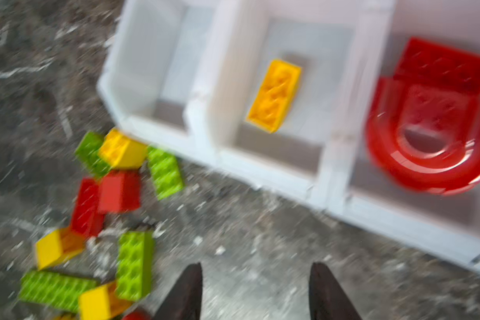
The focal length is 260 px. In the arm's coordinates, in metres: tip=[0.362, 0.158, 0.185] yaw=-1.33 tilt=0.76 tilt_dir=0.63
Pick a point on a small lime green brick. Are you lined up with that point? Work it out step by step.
Small lime green brick: pixel (136, 242)
Going straight down, the gripper lands at: (310, 222)
Offset right in the picture ≈ -0.195 m
Offset up in the picture ≈ -0.025 m
Picture right, in the arm's axes = (cos(yaw), sin(yaw)) = (cos(-1.33), sin(-1.33)) = (0.238, -0.971)
Picture up, in the arm's axes = (-sin(yaw), cos(yaw)) = (0.971, 0.238)
Move = offset right · picture right + offset up · picture up = -0.195 · (0.238, -0.971) + (-0.025) · (0.971, 0.238) = (-0.071, 0.183) m
New position = tip + move = (0.362, 0.158) + (-0.071, 0.183) = (0.291, 0.341) m
Distance to move = √((-0.071)² + 0.183²) = 0.196 m
Lined up (within 0.02 m)? 0.196 ≥ 0.02, so no
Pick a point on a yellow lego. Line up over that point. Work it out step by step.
Yellow lego: pixel (270, 106)
Going straight down, the gripper lands at: (310, 222)
Offset right in the picture ≈ -0.030 m
Offset up in the picture ≈ 0.103 m
Picture right, in the arm's axes = (cos(yaw), sin(yaw)) = (cos(-1.33), sin(-1.33)) = (0.238, -0.971)
Picture up, in the arm's axes = (-sin(yaw), cos(yaw)) = (0.971, 0.238)
Move = offset right · picture right + offset up · picture up = -0.030 · (0.238, -0.971) + 0.103 · (0.971, 0.238) = (0.093, 0.054) m
New position = tip + move = (0.362, 0.158) + (0.093, 0.054) = (0.455, 0.212) m
Distance to move = √(0.093² + 0.054²) = 0.108 m
Already lined up (within 0.02 m)? 0.108 ≥ 0.02, so no
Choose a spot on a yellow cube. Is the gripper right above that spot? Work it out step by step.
Yellow cube: pixel (122, 152)
Going straight down, the gripper lands at: (310, 222)
Offset right in the picture ≈ -0.201 m
Offset up in the picture ≈ 0.068 m
Picture right, in the arm's axes = (cos(yaw), sin(yaw)) = (cos(-1.33), sin(-1.33)) = (0.238, -0.971)
Picture up, in the arm's axes = (-sin(yaw), cos(yaw)) = (0.971, 0.238)
Move = offset right · picture right + offset up · picture up = -0.201 · (0.238, -0.971) + 0.068 · (0.971, 0.238) = (0.018, 0.211) m
New position = tip + move = (0.362, 0.158) + (0.018, 0.211) = (0.380, 0.369) m
Distance to move = √(0.018² + 0.211²) = 0.212 m
Lined up (within 0.02 m)? 0.212 ≥ 0.02, so no
